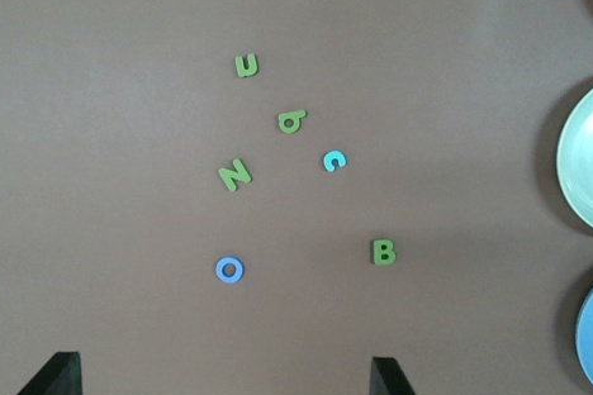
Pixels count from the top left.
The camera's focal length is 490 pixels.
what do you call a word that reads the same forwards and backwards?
a palindrome
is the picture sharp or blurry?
mostly sharp
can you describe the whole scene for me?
a handful of small green and blue letter pieces are scattered over a plain brownish-grey surface. two round dishes, one pale mint and one blue, are partly visible at the right edge. two dark gripper fingers poke in from the bottom.
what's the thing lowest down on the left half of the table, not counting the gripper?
it's a blue ring-shaped piece that looks like the letter o.
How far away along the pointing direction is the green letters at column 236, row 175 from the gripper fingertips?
43.0 cm
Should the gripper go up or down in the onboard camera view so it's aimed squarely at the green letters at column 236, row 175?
up
